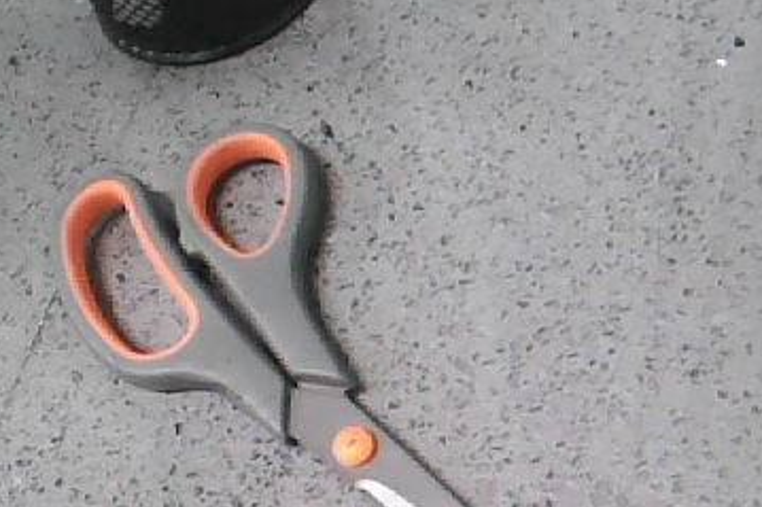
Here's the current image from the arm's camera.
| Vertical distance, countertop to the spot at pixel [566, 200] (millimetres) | 0 |
